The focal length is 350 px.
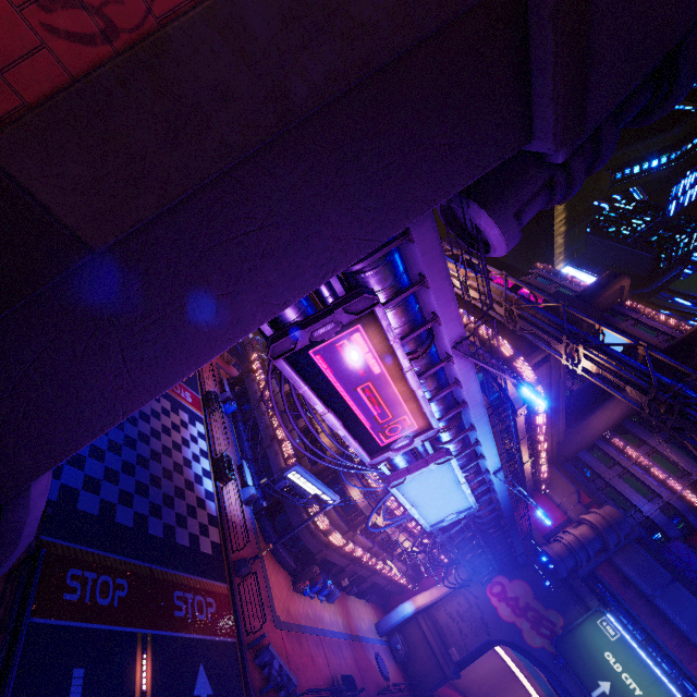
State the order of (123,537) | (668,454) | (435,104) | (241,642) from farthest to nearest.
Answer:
(668,454) → (241,642) → (123,537) → (435,104)

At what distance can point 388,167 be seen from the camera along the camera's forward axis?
239 inches

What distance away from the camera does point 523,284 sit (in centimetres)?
2470

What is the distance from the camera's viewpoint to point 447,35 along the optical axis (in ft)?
17.5

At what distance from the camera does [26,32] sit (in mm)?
3148

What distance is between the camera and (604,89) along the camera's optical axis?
7.37m

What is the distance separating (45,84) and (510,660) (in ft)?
202

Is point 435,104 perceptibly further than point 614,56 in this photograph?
No

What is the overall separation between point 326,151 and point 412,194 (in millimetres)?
1870

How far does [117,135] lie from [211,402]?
29.5m

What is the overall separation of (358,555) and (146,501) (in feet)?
57.5

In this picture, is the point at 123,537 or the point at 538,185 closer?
the point at 538,185

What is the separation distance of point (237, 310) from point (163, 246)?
62.2 inches

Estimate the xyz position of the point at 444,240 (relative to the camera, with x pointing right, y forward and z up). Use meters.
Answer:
(11.36, 41.09, 12.78)

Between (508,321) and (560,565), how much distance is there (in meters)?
22.9

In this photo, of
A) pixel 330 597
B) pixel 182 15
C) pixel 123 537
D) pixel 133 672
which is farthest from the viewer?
pixel 330 597

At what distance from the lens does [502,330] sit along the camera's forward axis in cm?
3192

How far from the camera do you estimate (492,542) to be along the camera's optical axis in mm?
27609

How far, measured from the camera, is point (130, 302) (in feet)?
18.2

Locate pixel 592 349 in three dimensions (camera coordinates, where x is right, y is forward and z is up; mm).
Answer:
(13911, 19828, -31)

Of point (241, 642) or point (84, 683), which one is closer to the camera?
point (84, 683)

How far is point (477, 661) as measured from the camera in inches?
1561

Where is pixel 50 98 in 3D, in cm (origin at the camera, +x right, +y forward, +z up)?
(-275, 321, 230)
